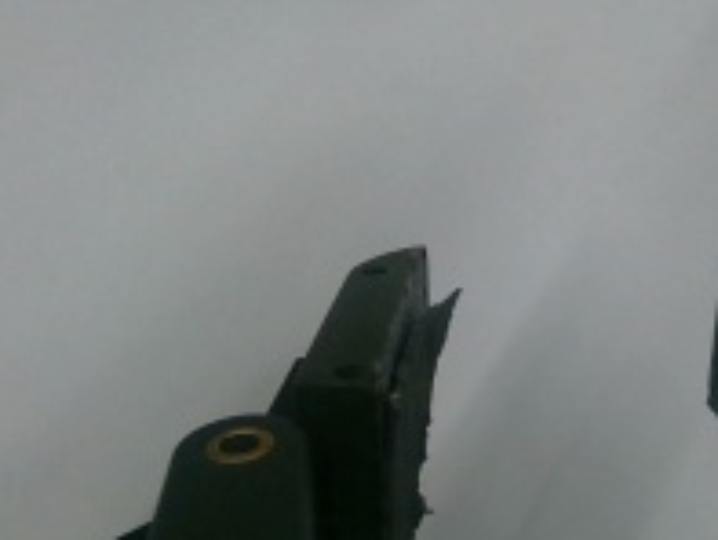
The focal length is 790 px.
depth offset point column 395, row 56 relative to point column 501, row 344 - 1.6 in
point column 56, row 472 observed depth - 6.5 in
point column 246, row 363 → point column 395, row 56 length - 3.6 in
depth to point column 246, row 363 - 6.8 in
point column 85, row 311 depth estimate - 7.2 in
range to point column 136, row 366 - 6.9 in
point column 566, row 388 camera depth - 6.5 in
